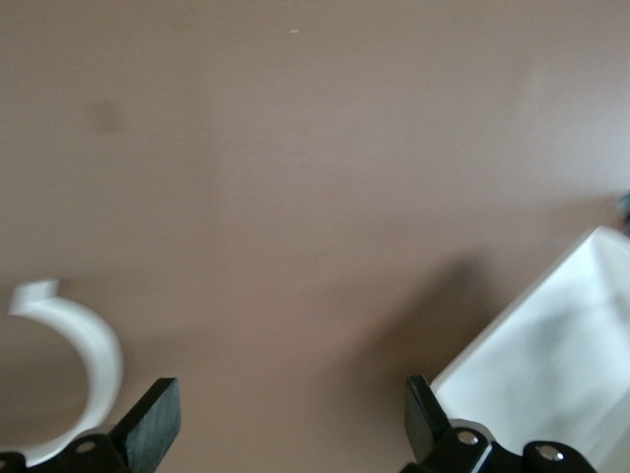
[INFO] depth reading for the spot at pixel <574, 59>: 55.7 centimeters
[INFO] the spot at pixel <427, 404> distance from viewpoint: 12.5 centimeters
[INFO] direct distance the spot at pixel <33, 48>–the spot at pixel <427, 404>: 43.3 centimeters
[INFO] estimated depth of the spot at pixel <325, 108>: 44.1 centimeters
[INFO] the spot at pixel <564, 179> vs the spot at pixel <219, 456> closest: the spot at pixel <219, 456>
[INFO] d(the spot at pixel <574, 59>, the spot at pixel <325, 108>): 40.3 centimeters
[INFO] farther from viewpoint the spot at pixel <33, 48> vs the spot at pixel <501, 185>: the spot at pixel <501, 185>
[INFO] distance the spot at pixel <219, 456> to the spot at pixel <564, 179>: 61.5 centimeters
